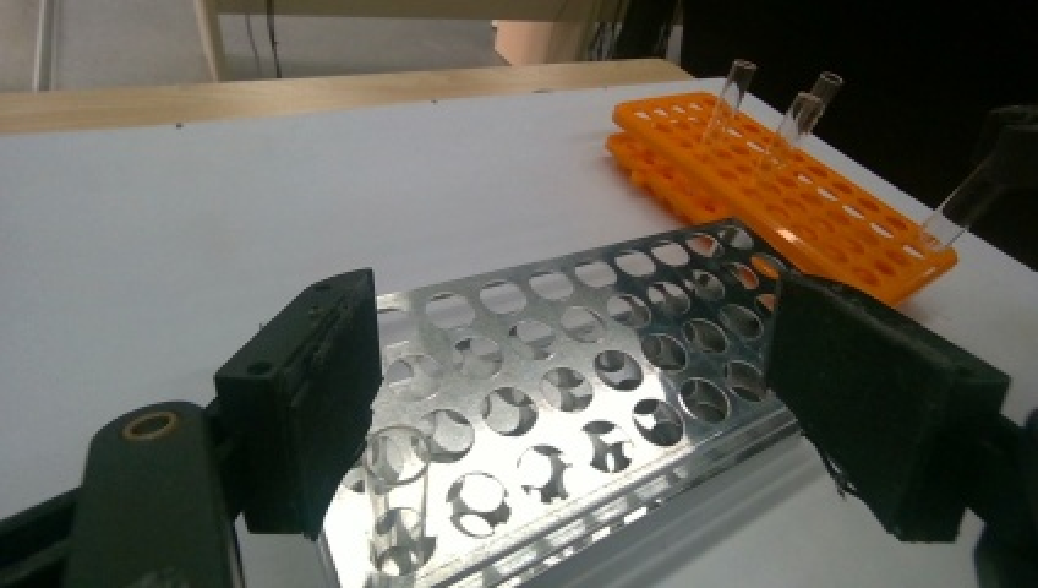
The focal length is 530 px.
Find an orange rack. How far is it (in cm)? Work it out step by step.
Position in the image: (845, 238)
Edges: (617, 106), (911, 291)
Size in the image = √((911 - 617)² + (291 - 106)²) = 347 px
True size ≈ 24.1 cm
Distance = focal length · true size / size in the image = 530 · 24.1 / 347 = 36.8 cm
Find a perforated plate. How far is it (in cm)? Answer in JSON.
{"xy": [571, 361], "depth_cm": 19.4}
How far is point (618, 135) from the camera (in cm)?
44.0
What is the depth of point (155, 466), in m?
0.06
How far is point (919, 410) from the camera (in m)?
0.07
